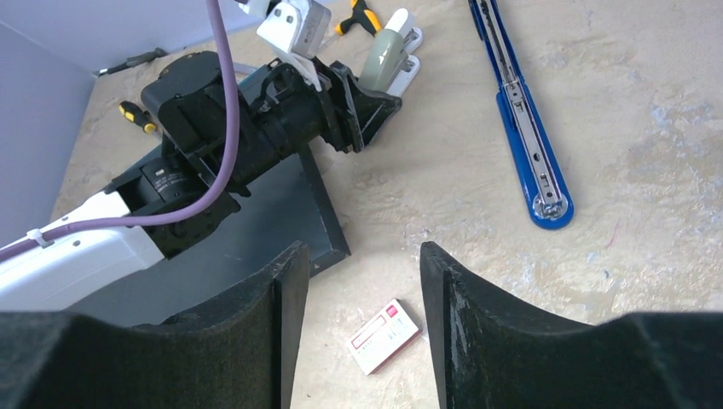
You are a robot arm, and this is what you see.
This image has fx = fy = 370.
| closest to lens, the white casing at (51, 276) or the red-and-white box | The white casing |
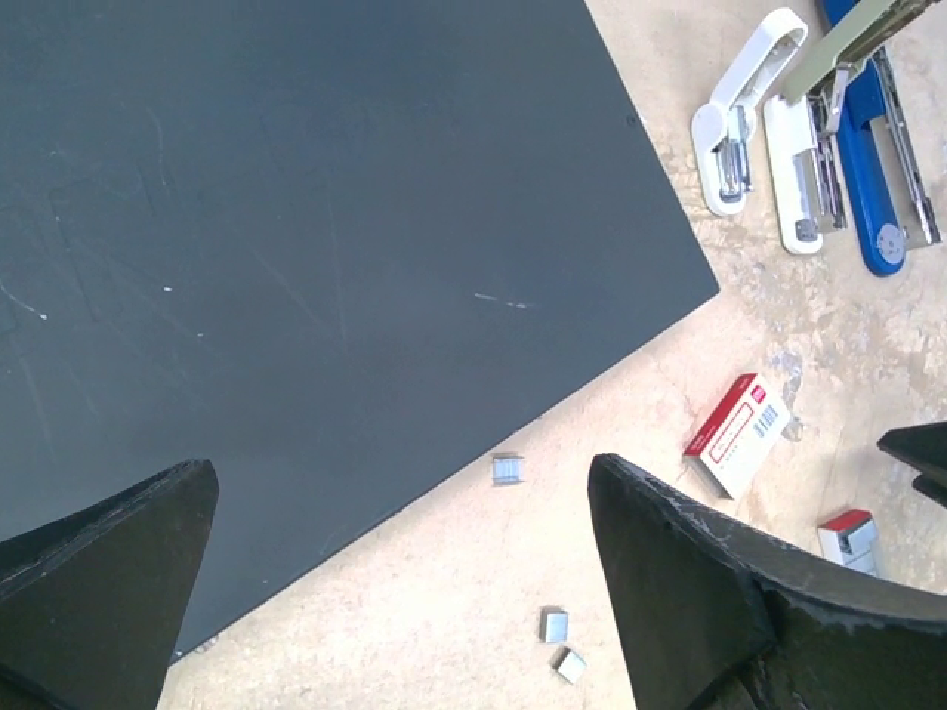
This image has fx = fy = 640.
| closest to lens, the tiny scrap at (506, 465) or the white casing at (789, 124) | The tiny scrap |
